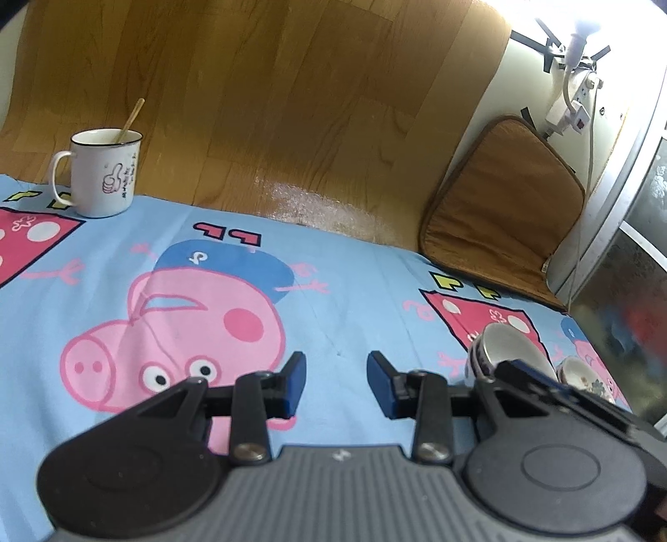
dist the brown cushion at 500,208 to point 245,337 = 47.9 cm
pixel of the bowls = 509,346
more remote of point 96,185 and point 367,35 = point 367,35
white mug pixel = 104,179
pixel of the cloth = 354,291
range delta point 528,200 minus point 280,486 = 43.6 cm
